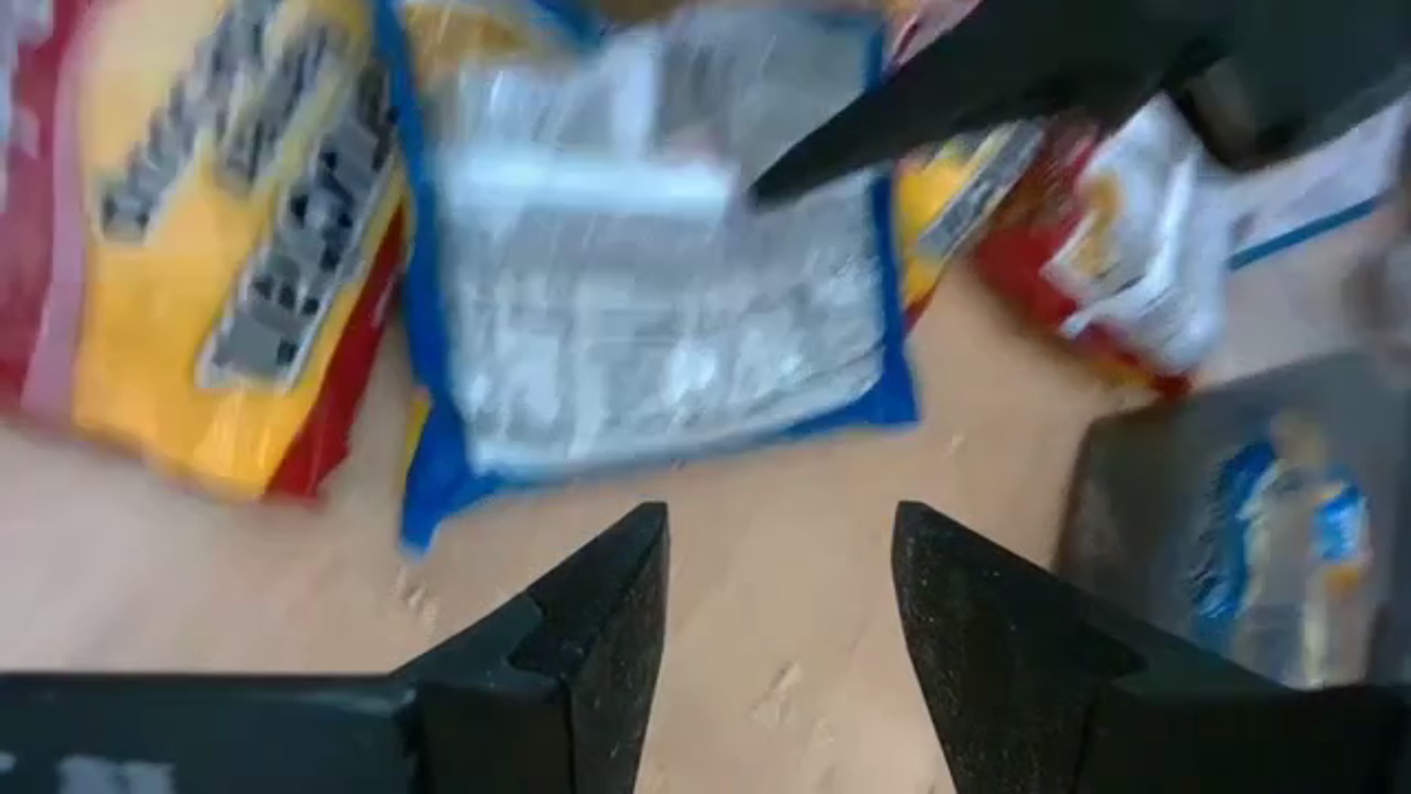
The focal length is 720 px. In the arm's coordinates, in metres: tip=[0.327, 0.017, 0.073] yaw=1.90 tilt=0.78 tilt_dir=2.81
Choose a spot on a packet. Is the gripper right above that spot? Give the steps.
Packet: at (203, 228)
Where the gripper would land: (587, 548)
Error right in the picture ≈ -0.082 m
Error up in the picture ≈ 0.048 m
Picture right, in the arm's axes = (cos(yaw), sin(yaw)) = (cos(1.90), sin(1.90)) = (-0.323, 0.946)
Picture up, in the arm's axes = (-sin(yaw), cos(yaw)) = (-0.946, -0.323)
Move = error right * picture right + error up * picture up = -0.082 * (-0.323, 0.946) + 0.048 * (-0.946, -0.323) = (-0.019, -0.093) m
Goal = tip + move = (0.327, 0.017) + (-0.019, -0.093) = (0.308, -0.076) m
Distance to move = sqrt((-0.019)^2 + (-0.093)^2) = 0.095 m
Lined up (within 0.02 m)? 0.095 >= 0.02, so no
